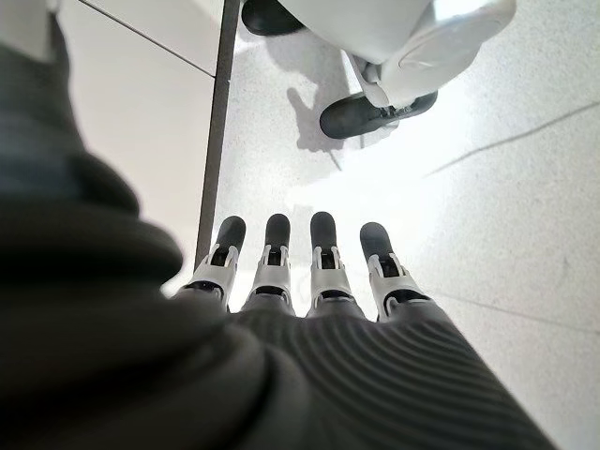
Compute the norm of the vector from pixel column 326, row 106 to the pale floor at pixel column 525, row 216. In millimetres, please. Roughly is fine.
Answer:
357
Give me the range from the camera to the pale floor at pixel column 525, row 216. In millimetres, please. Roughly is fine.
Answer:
433
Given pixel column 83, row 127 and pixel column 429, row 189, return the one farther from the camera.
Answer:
pixel column 429, row 189
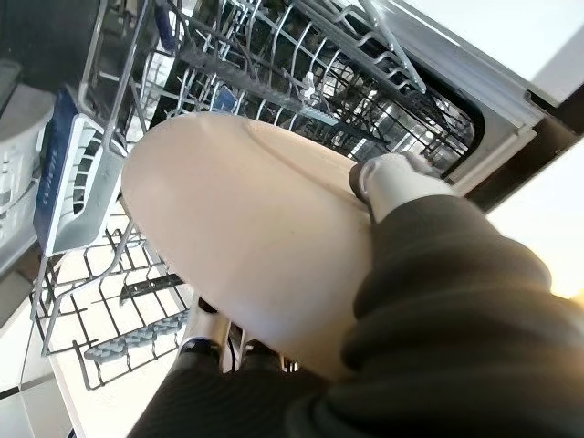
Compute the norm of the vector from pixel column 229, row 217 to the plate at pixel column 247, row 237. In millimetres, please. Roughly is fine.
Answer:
9
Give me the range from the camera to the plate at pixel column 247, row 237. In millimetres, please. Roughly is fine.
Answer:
84
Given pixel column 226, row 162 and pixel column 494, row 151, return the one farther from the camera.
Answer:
pixel column 494, row 151
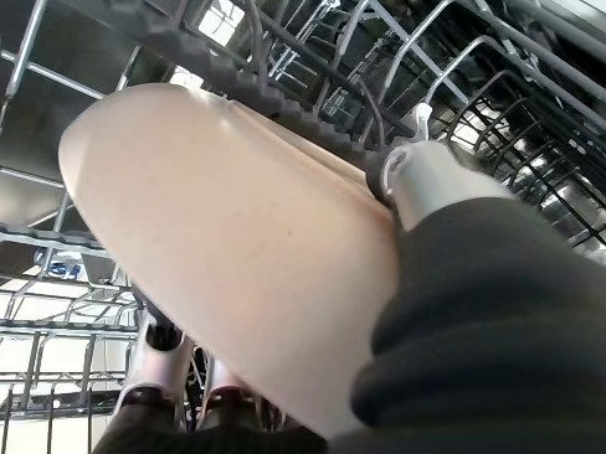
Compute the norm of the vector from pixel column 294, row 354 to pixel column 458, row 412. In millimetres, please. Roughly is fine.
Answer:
34
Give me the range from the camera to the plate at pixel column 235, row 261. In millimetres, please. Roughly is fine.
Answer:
81
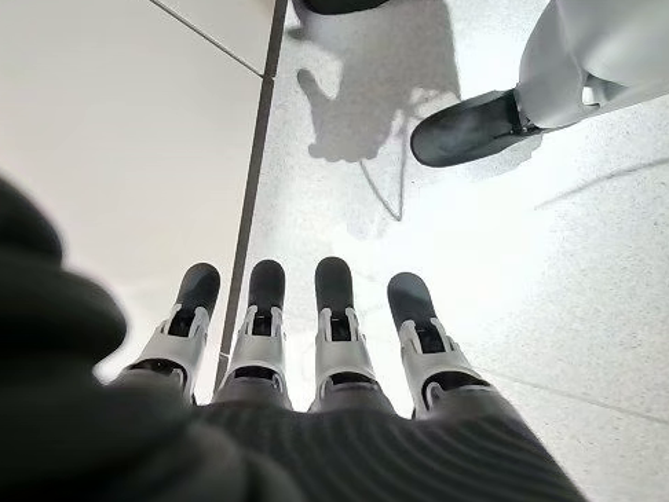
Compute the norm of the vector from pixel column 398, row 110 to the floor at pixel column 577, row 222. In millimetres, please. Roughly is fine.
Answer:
227
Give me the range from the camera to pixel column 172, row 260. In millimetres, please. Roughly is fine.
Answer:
347
